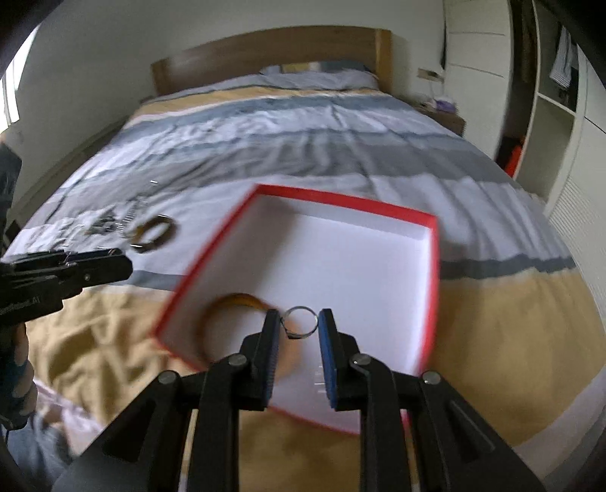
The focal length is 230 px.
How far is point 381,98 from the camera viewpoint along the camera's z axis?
873 millimetres

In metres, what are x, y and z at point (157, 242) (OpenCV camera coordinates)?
(-0.194, -0.016, 0.276)

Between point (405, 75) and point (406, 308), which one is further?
point (405, 75)

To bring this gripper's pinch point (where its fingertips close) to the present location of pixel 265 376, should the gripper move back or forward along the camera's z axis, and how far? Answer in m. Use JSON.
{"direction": "back", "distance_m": 0.056}

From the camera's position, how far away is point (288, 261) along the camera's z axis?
0.774 feet

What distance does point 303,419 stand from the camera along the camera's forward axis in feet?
0.39

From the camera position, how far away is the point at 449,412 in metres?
0.05

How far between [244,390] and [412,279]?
0.621 ft

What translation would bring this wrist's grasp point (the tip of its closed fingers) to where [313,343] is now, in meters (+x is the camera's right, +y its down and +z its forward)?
(0.011, 0.036, 0.051)

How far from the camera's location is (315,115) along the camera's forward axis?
63.5 cm

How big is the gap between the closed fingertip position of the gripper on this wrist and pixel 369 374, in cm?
6.5

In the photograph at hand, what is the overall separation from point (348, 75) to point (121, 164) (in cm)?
132.0

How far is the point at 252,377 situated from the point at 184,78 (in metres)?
2.06

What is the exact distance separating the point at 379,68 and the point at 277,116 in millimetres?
1220

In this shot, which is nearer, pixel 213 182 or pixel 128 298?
pixel 128 298

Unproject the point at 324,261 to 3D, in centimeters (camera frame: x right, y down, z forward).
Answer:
(2.5, 0.7, 23.1)

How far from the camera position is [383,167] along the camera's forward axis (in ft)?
1.16

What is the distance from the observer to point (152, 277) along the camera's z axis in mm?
234

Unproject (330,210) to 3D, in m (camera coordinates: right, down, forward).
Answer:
(0.035, -0.049, 0.258)

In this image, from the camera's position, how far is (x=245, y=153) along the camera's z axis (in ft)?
1.44

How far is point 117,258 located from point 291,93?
4.185 feet

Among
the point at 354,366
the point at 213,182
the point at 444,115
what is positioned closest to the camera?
the point at 354,366

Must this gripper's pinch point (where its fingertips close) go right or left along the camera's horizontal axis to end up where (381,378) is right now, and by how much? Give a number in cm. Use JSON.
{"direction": "right", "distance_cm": 2.6}

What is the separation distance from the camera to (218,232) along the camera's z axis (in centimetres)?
22.7

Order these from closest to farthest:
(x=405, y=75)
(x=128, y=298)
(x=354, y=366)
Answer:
(x=354, y=366) → (x=128, y=298) → (x=405, y=75)

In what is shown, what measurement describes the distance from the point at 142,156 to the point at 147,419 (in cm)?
76.4
